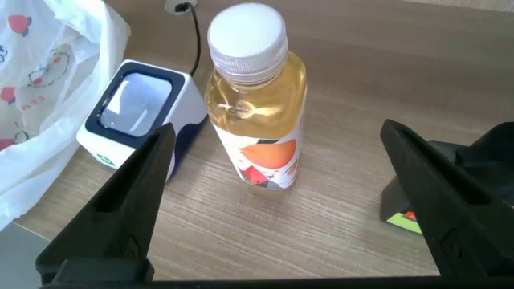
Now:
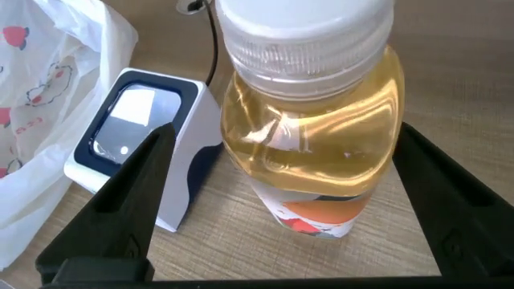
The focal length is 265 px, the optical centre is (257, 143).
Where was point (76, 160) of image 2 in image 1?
[87, 129]
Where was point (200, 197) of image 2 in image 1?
[183, 163]
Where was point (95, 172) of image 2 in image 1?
[102, 138]
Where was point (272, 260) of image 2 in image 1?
[236, 207]
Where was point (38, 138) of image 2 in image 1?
[42, 114]
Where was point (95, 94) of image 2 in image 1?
[93, 79]
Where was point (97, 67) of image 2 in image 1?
[94, 56]
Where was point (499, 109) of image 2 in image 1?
[403, 105]
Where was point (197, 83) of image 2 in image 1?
[184, 74]
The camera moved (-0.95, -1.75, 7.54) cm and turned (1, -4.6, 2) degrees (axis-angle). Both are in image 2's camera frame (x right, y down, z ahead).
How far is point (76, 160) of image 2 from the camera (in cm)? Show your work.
Match in image 1: (87, 129)
Lens distortion: small
Without the rotation = (87, 129) rotated by (-1, 4.6, -2) degrees = (115, 139)
Parallax in x = 115 - 76 = 39 px
Pixels from centre = 115 - 257 = -142 px
Depth = (focal length · move right - pixels from centre · move ahead) / parallax = (265 · (-0.95) - (-142) · 7.54) / 39 = (-251.75 - (-1070.68)) / 39 = 818.93 / 39 = 21.0 cm
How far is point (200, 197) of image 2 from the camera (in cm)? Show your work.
Match in image 1: (183, 163)
Lens distortion: small
Without the rotation = (183, 163) rotated by (-1, 4.6, -2) degrees = (206, 169)
Parallax in y = 169 - 197 = -28 px
Pixels from centre = 169 - 143 = 26 px
Depth = (focal length · move down - pixels from centre · move ahead) / parallax = (265 · (-1.75) - 26 · 7.54) / (-28) = (-463.75 - 196.04) / (-28) = -659.79 / (-28) = 23.6 cm
